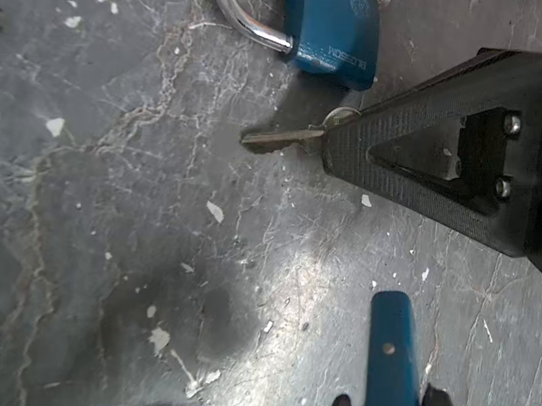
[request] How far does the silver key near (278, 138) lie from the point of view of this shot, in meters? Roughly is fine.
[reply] Roughly 0.15 meters from the viewpoint.
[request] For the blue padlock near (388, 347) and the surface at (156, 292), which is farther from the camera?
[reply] The surface at (156, 292), it's more distant.
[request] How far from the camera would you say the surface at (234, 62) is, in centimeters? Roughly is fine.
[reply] Maybe 15 centimeters.
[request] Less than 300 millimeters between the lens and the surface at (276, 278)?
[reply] yes
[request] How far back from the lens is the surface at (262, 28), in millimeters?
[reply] It's roughly 141 millimeters from the lens.
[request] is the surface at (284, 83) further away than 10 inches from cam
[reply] no
